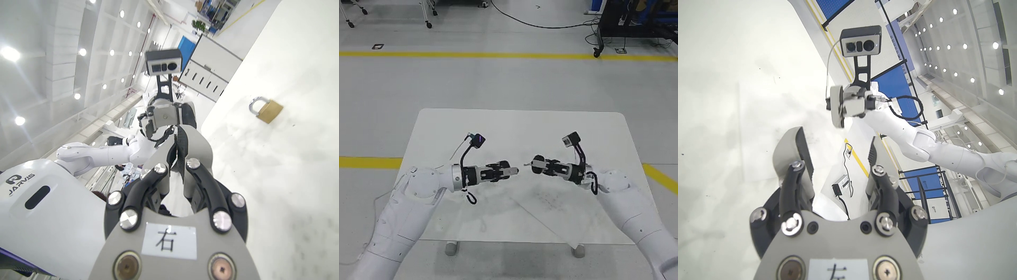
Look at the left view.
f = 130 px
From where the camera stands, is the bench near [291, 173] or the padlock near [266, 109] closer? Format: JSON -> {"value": "bench"}
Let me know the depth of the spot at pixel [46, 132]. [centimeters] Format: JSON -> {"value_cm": 324.0}
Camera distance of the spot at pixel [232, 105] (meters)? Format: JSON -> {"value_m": 0.454}
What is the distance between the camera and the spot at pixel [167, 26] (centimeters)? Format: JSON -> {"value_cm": 595.7}
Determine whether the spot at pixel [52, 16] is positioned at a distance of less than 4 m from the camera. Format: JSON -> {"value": true}
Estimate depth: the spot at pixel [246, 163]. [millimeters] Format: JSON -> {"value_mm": 282}
